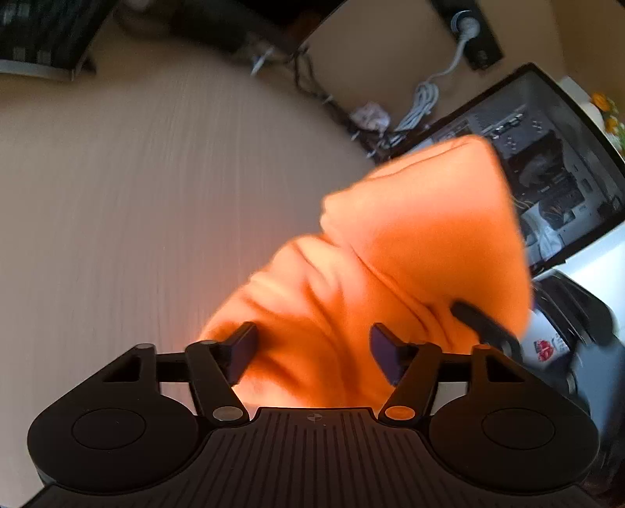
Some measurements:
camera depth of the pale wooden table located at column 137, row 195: 0.18 m
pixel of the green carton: Can't see any green carton
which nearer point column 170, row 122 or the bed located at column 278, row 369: Not in frame
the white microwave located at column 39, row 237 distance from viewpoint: No white microwave in view
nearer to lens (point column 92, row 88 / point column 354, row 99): Point column 92, row 88
